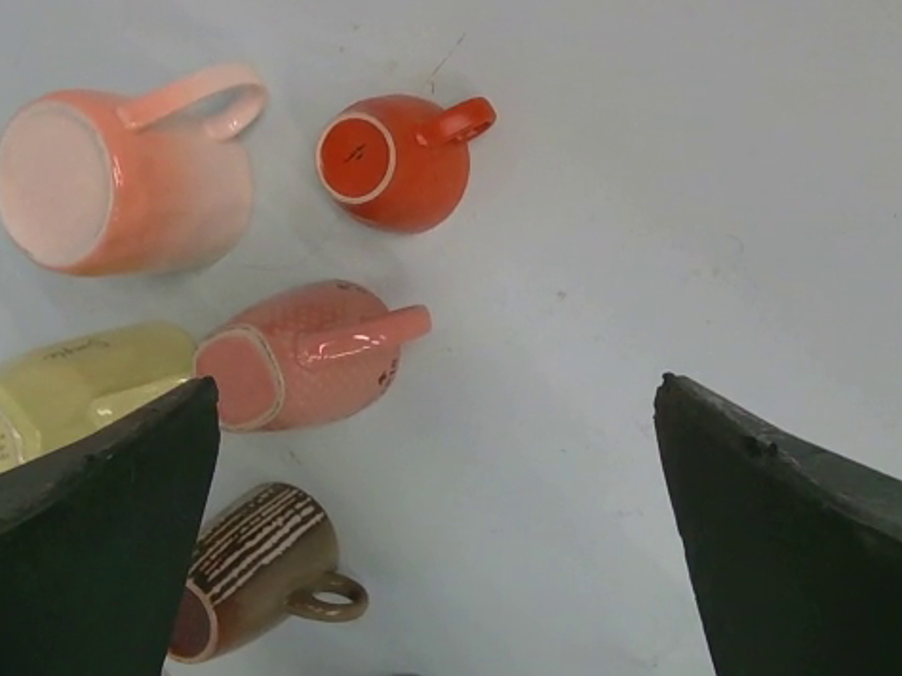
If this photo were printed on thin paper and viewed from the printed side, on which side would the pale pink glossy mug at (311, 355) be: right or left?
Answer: left
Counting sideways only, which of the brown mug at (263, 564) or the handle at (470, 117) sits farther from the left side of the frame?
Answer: the handle
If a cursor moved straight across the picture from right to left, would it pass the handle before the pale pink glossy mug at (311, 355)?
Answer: yes
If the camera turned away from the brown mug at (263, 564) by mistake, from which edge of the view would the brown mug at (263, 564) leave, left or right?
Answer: left
